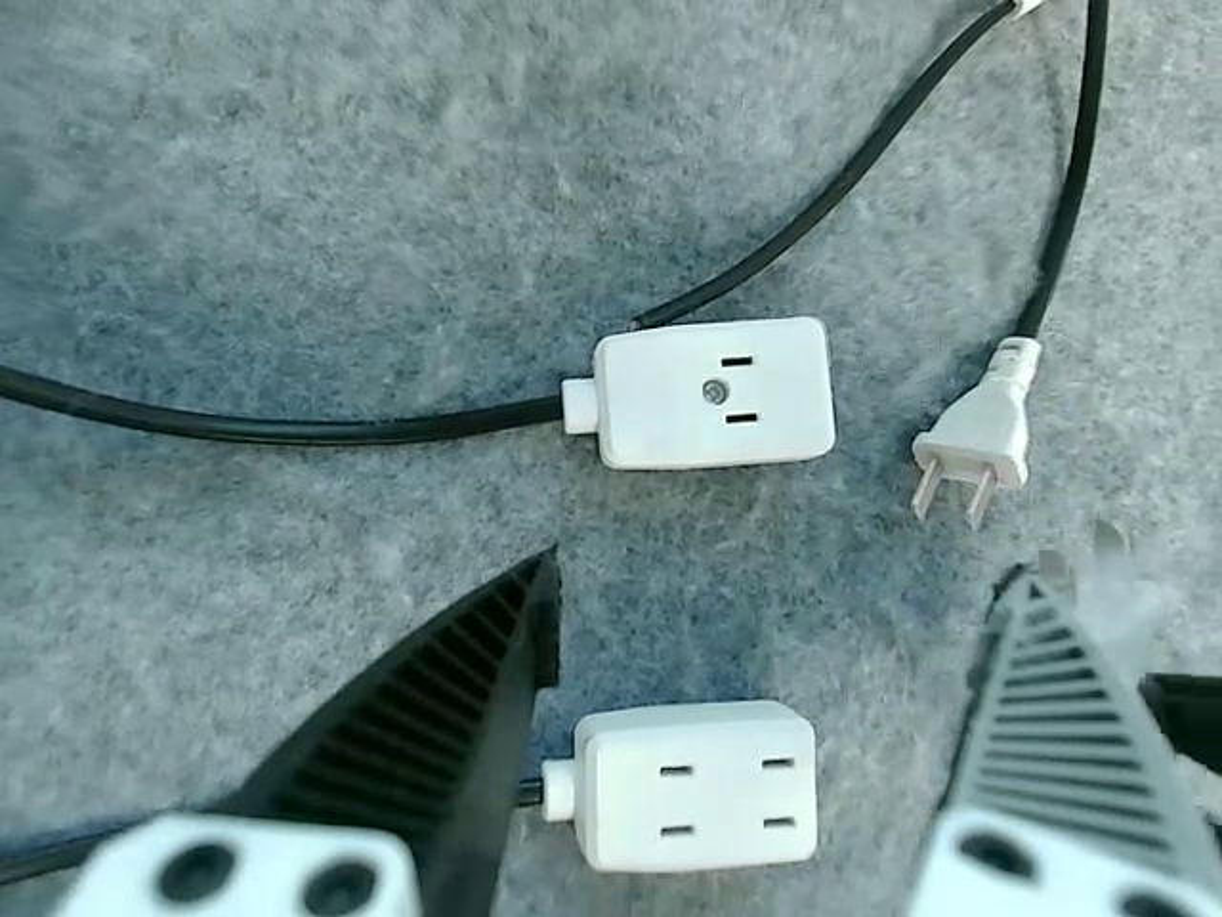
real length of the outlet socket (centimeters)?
About 5.7 centimeters.
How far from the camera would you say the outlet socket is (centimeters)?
About 17.3 centimeters.
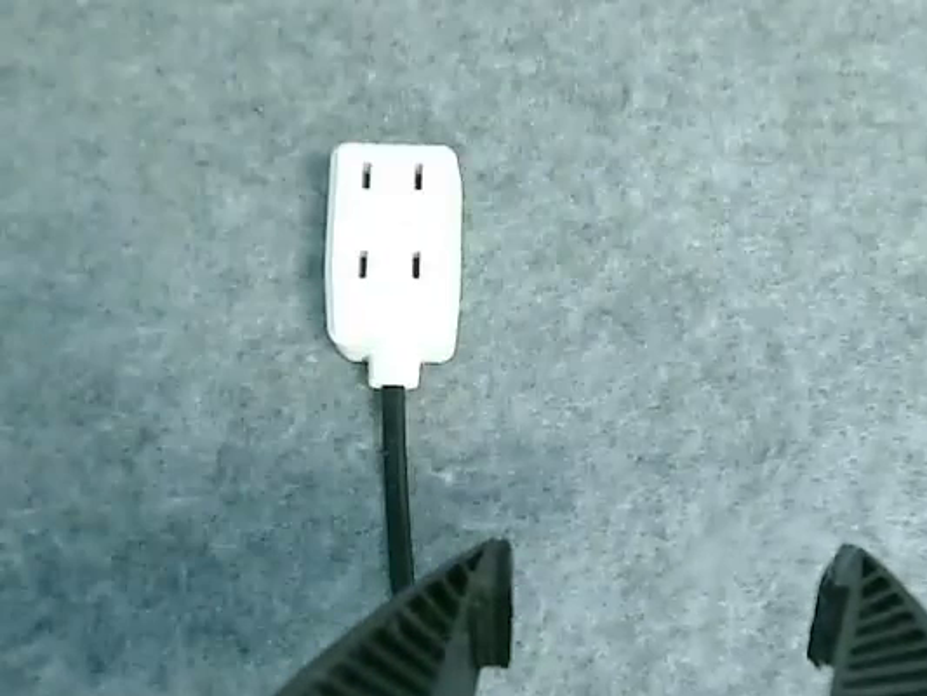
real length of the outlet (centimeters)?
About 5.5 centimeters.
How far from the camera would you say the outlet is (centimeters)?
About 17.7 centimeters.
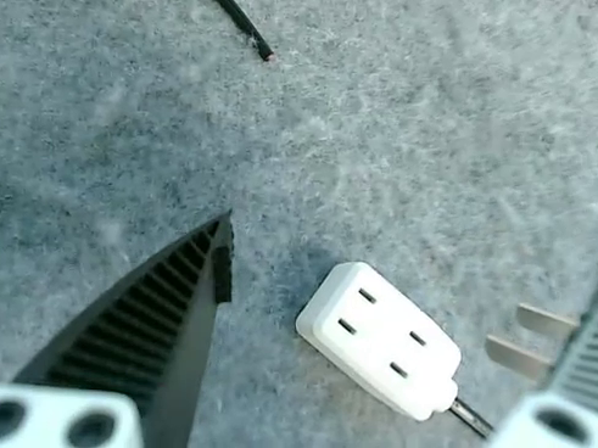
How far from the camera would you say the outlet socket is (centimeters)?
About 13.3 centimeters.
